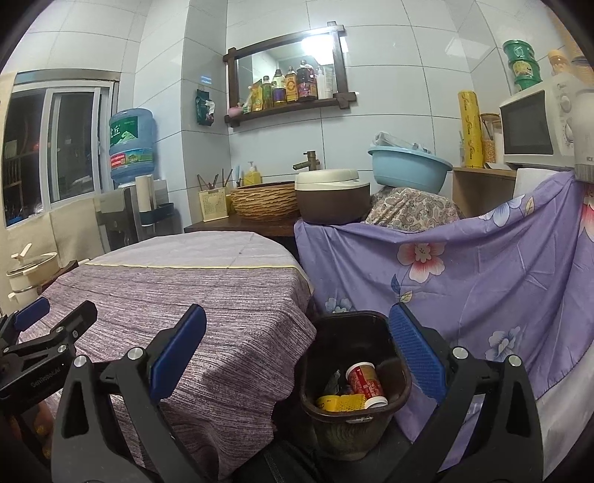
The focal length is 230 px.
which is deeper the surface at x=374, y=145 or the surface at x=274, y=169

The surface at x=274, y=169.

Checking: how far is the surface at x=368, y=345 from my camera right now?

56.9 cm.

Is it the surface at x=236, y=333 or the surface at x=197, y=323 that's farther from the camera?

The surface at x=236, y=333.

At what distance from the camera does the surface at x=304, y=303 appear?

44.0 cm.

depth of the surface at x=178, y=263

54.4 cm.

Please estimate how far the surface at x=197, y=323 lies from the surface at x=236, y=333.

20.9 cm.

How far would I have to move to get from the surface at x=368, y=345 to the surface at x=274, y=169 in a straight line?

105.4 cm.

